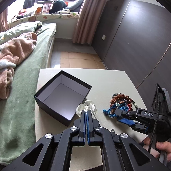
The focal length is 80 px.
Input: what is distance between the surface at (76, 49) and the surface at (102, 107)
Reply in plain English.
Output: approx 55.8 inches
Input: what is distance between the box @ (62, 97) and the green cover @ (23, 92)
Reply in plain English.
Output: approx 5.6 inches
Input: what is distance between the surface at (141, 94) and the cream padded tabletop @ (111, 81)
Reply in plain English.
Output: approx 20.7 inches
